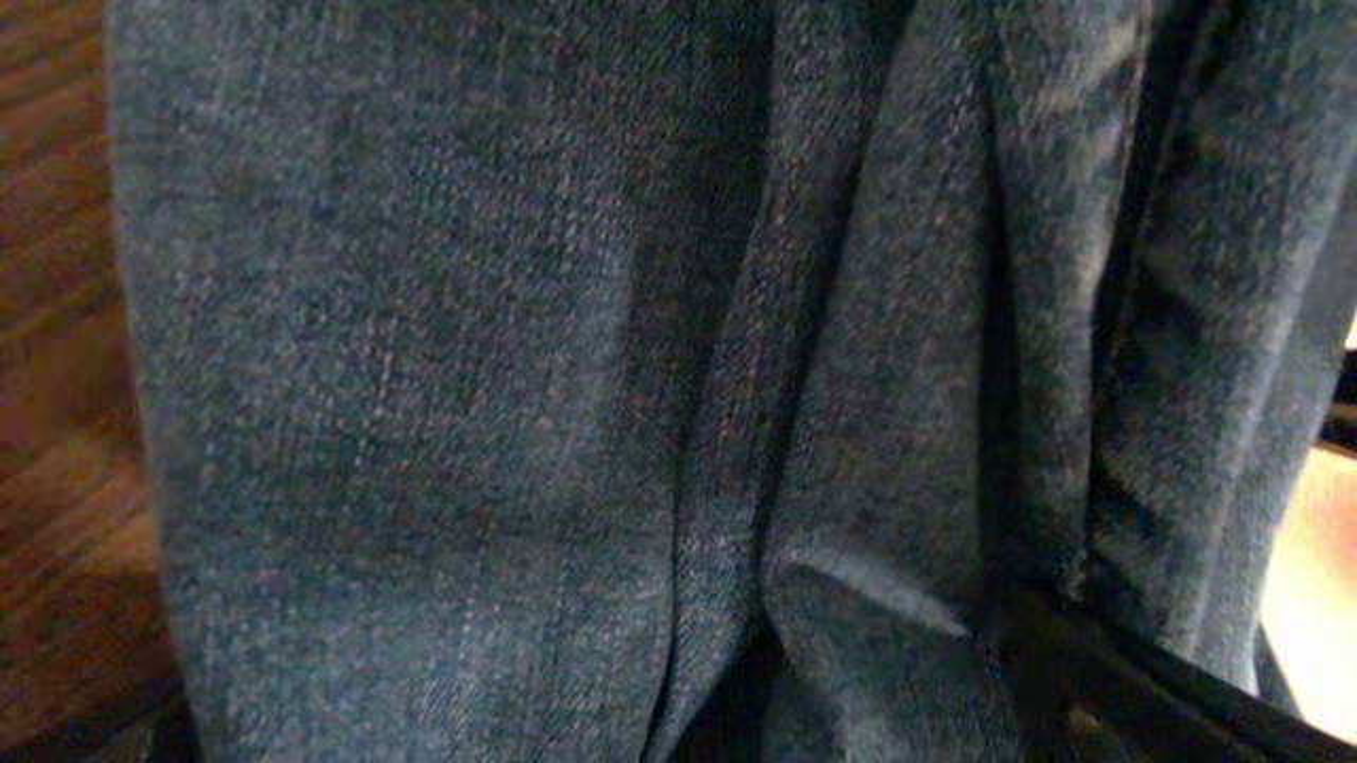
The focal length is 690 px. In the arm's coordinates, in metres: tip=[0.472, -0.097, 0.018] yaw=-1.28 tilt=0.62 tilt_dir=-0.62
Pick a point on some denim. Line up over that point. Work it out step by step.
Denim: at (874, 410)
Where the gripper would land: (672, 626)
Gap right in the picture ≈ 0.022 m
Gap up in the picture ≈ 0.030 m
Picture right, in the arm's axes = (cos(yaw), sin(yaw)) = (cos(-1.28), sin(-1.28)) = (0.287, -0.958)
Picture up, in the arm's axes = (-sin(yaw), cos(yaw)) = (0.958, 0.287)
Move = gap right × picture right + gap up × picture up = 0.022 × (0.287, -0.958) + 0.030 × (0.958, 0.287) = (0.035, -0.012) m
Goal = tip + move = (0.472, -0.097) + (0.035, -0.012) = (0.507, -0.109) m
Length of the move = √(0.035² + (-0.012)²) = 0.037 m
Lined up before the move (within 0.02 m)? 0.037 ≥ 0.02, so no
